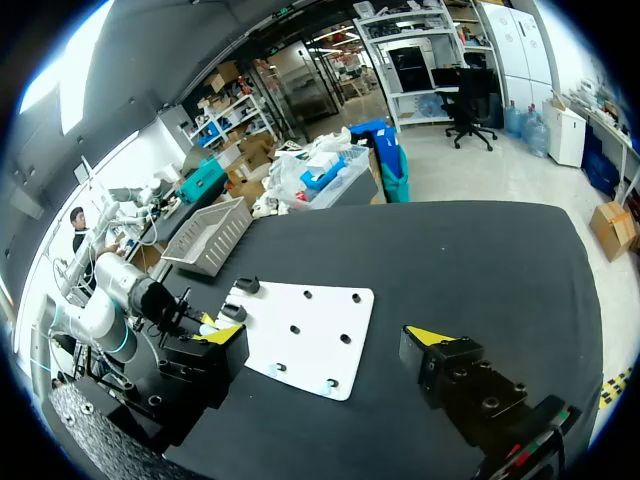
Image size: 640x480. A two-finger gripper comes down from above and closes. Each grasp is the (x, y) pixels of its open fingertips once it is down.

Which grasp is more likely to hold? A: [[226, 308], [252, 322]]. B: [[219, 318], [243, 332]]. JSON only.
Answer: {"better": "A", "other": "slips"}

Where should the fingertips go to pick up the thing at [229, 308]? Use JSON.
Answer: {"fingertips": [[232, 326], [243, 303]]}

